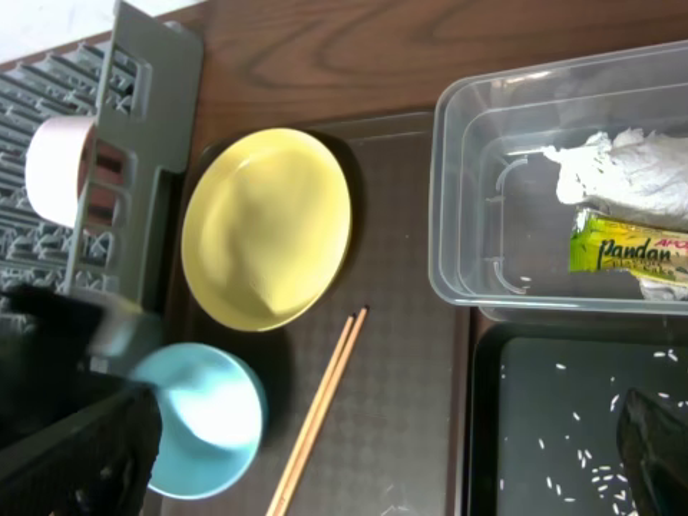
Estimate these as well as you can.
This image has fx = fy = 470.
Query: Tell me the distance from the camera to point (x=499, y=393).
A: 17.1 cm B: 32.0 cm
Result: B
Query: From where this photo was taken, how far away is point (x=121, y=400)?
A: 6.3 cm B: 9.2 cm C: 13.3 cm D: 4.4 cm
Result: B
Query: How far off is point (x=115, y=316) from whoever took this picture?
A: 15.3 cm B: 70.6 cm C: 32.9 cm
Result: C
Query: When you look at this picture and think about how far things are from the camera, which would you say is nearer, point (x=324, y=390) or point (x=273, y=68)?
A: point (x=273, y=68) B: point (x=324, y=390)
Result: B
Query: What depth does the camera see point (x=499, y=324) at?
A: 309.1 cm B: 32.3 cm C: 68.6 cm D: 145.7 cm
Result: B
